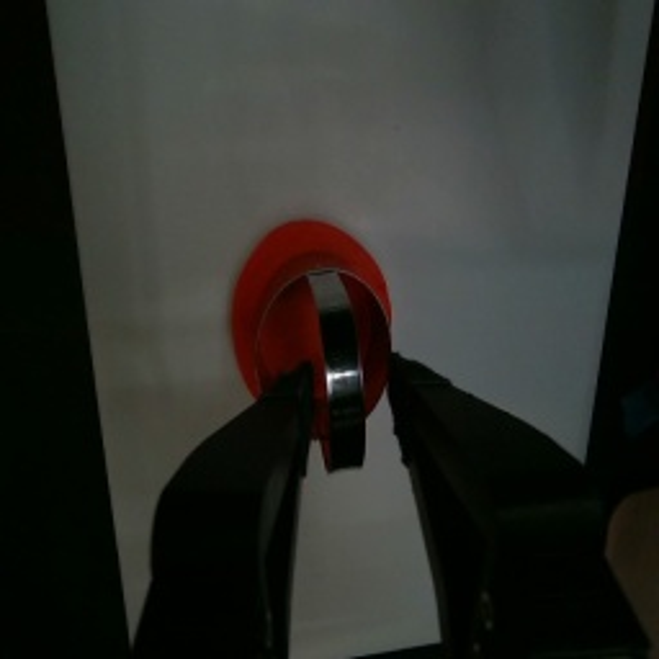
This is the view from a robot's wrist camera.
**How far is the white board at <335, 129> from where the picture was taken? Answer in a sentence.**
From where the picture was taken, the white board at <335, 129> is about 7.6 inches away.

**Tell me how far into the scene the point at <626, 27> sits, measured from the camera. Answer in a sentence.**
In camera coordinates, the point at <626, 27> has a depth of 8.1 inches.

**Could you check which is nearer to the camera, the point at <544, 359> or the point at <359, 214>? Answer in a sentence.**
In the depth comparison of the point at <544, 359> and the point at <359, 214>, the closer one is the point at <359, 214>.

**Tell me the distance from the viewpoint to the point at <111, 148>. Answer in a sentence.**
Measured from the camera, the point at <111, 148> is 7.0 inches away.

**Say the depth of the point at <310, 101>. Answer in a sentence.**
Relative to the camera, the point at <310, 101> sits at a depth of 7.4 inches.

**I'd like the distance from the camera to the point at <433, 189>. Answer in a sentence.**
The z-distance from the camera to the point at <433, 189> is 8.1 inches.

